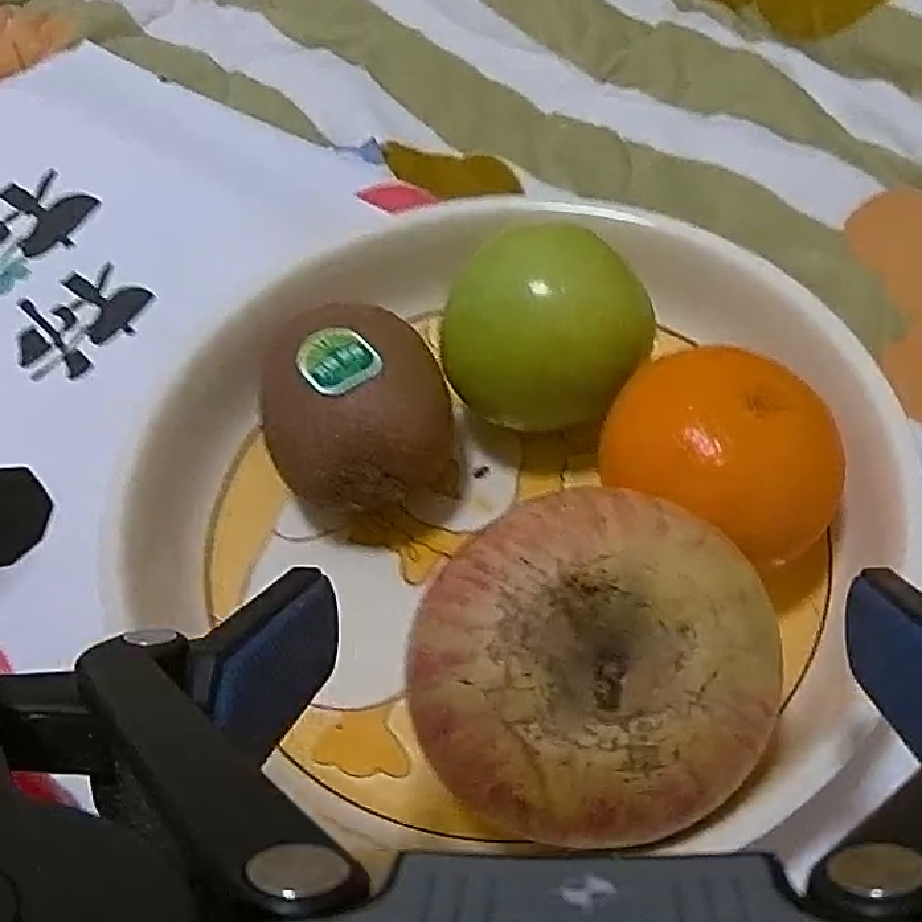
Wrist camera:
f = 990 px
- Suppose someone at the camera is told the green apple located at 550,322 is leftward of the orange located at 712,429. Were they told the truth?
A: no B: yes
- B: yes
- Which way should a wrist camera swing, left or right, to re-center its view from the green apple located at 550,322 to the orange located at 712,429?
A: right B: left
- A: right
